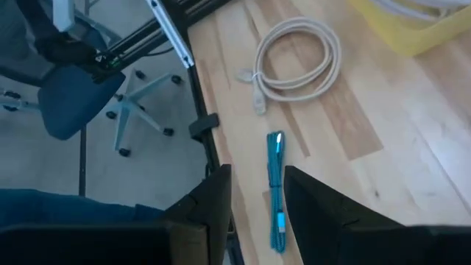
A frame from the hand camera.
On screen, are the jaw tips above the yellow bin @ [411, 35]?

No.

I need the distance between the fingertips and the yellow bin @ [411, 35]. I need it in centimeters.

Roughly 31.7 cm.

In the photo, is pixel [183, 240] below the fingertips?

Yes.

